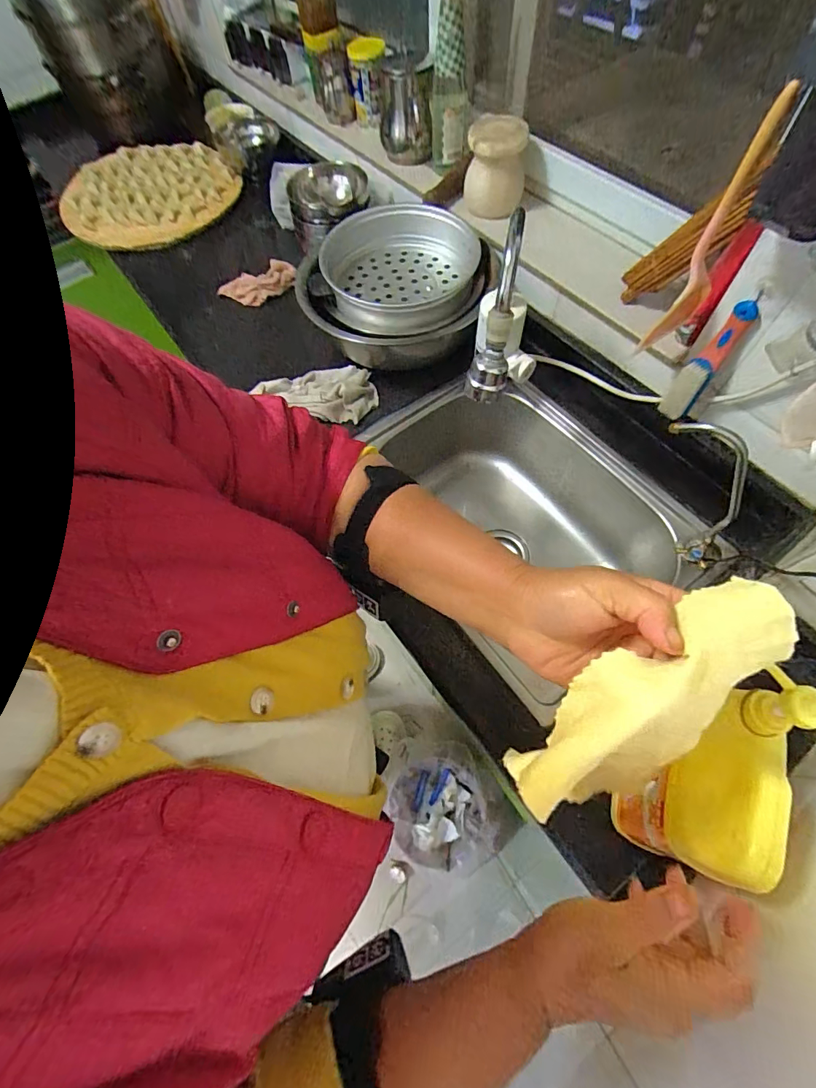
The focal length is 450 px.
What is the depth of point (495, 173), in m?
0.72
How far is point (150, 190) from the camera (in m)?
1.03
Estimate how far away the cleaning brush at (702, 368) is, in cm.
58.4
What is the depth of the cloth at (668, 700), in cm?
26.8
